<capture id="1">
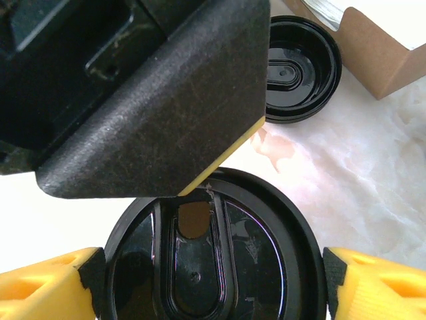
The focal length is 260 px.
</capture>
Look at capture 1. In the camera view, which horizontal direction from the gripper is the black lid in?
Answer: Right
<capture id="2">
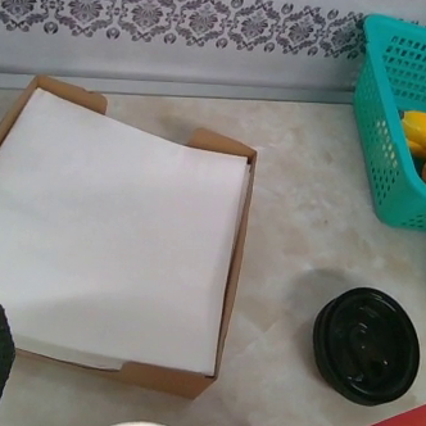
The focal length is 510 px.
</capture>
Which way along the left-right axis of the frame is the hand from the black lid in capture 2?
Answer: Left
